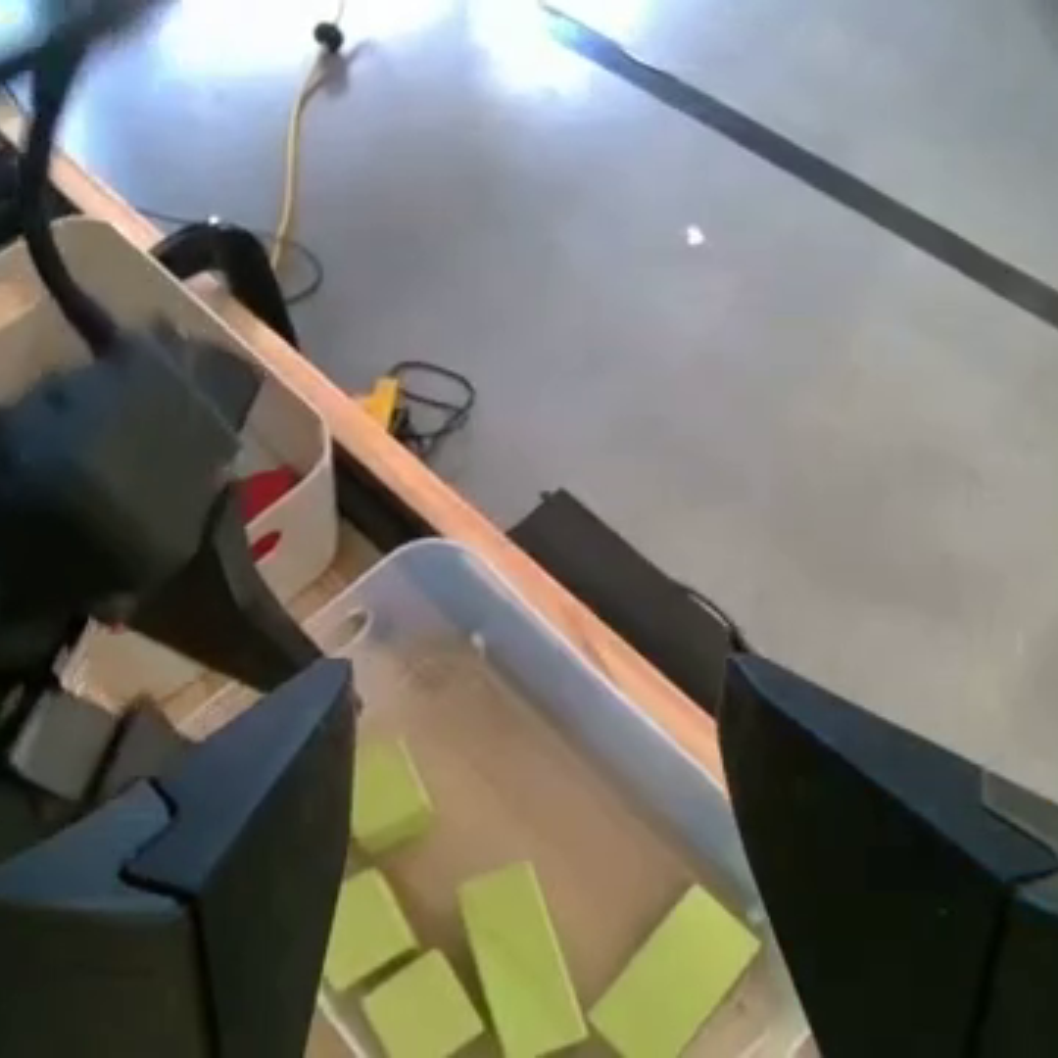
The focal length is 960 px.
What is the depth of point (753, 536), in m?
1.391
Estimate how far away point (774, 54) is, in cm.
196.2
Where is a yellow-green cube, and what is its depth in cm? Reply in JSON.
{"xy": [418, 1009], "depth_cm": 31.6}
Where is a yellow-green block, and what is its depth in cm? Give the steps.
Location: (530, 988)
Edge pixels: (480, 975), (560, 948)
Apparent size = √((560 − 480)² + (975 − 948)²) = 84 px
Actual size ≈ 3.0 cm
Distance = focal length × actual size / apparent size = 960 × 3.0 / 84 = 34.3 cm
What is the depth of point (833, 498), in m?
1.417
